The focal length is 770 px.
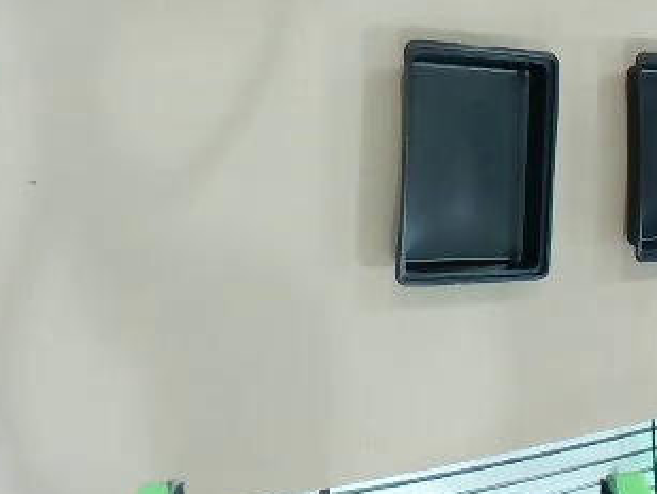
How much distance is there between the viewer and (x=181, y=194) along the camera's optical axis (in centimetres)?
56.4

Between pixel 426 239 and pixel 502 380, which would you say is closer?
pixel 426 239

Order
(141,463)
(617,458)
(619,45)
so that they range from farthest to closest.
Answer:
(617,458)
(619,45)
(141,463)

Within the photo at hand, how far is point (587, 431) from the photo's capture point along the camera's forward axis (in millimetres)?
709

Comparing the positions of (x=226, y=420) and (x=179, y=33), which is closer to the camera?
(x=179, y=33)

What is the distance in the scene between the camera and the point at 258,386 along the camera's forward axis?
606mm

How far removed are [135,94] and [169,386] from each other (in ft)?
0.73

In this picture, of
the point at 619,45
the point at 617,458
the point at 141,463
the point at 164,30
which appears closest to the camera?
the point at 164,30

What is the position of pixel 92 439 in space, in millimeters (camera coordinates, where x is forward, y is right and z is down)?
(575, -188, 150)

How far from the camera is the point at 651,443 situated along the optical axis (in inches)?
35.41

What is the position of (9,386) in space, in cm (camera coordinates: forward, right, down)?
(55.0, -24.7, 10.5)

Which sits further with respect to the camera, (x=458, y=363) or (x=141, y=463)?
(x=458, y=363)

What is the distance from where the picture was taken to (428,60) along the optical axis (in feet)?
1.95

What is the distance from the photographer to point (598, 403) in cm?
70.6

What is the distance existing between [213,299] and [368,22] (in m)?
0.25

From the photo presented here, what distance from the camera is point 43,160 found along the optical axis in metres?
0.53

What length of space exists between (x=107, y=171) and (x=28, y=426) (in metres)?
0.21

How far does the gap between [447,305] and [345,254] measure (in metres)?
0.10

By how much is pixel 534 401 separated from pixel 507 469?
0.20 metres

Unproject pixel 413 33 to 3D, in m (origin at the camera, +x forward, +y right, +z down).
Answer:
(0.593, 0.066, -0.171)

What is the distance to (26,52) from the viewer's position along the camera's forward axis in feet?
1.69

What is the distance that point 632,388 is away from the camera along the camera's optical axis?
2.351 ft

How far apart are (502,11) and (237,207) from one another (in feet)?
0.90
